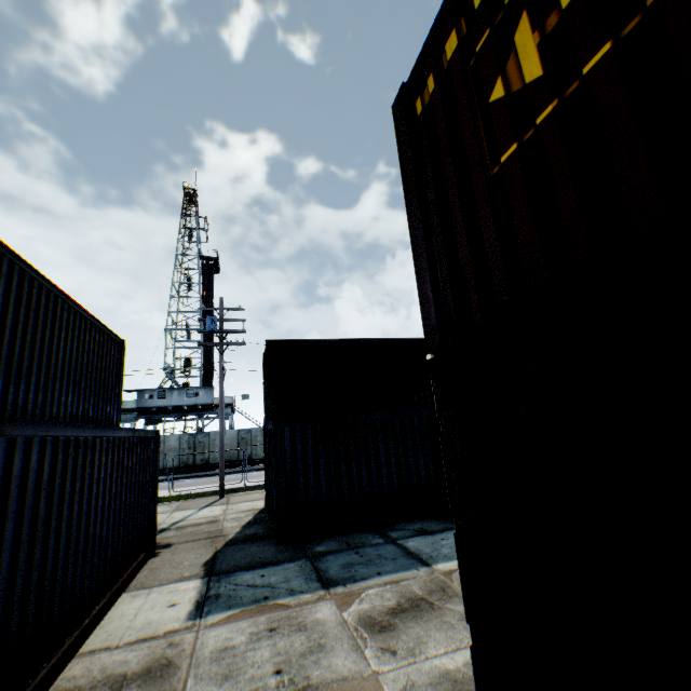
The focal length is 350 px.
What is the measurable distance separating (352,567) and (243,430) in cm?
2774

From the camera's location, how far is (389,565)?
21.9 feet

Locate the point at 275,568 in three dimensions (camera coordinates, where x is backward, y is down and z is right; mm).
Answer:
(-6996, 4515, -1410)

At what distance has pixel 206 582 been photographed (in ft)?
21.7

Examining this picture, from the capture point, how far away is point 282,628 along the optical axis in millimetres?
4805

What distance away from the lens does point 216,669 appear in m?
4.07

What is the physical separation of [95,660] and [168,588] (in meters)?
2.06

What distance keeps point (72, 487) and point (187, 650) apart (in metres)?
2.64

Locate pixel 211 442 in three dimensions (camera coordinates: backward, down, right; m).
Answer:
(-31.45, 8.80, -12.24)

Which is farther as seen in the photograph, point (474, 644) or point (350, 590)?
point (350, 590)

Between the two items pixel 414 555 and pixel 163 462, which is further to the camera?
pixel 163 462

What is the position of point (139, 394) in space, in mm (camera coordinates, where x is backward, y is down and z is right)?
(-33969, 4830, -20222)

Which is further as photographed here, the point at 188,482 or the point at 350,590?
the point at 188,482

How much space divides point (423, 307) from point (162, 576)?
7853mm

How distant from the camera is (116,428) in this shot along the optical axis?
20.7 ft

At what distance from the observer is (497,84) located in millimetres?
2330

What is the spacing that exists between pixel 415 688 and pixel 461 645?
91 cm

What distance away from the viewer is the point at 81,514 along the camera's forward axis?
4.96 m

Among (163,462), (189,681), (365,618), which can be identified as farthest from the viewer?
(163,462)

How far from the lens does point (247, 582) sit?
6438 millimetres

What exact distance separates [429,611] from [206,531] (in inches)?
306

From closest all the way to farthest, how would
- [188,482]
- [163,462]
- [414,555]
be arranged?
[414,555], [188,482], [163,462]

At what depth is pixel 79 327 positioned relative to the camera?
8.22m
